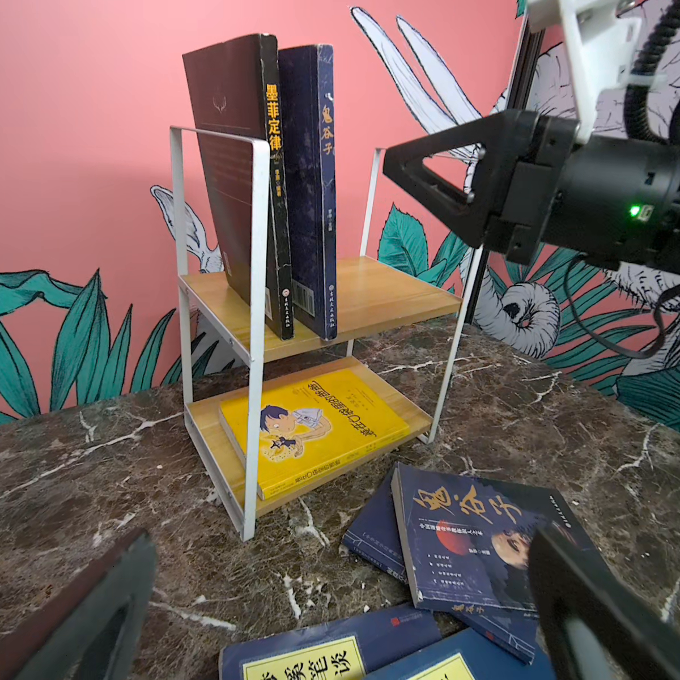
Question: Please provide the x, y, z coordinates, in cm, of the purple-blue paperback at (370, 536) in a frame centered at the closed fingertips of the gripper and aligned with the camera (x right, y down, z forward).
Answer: (3.5, 15.6, 31.2)

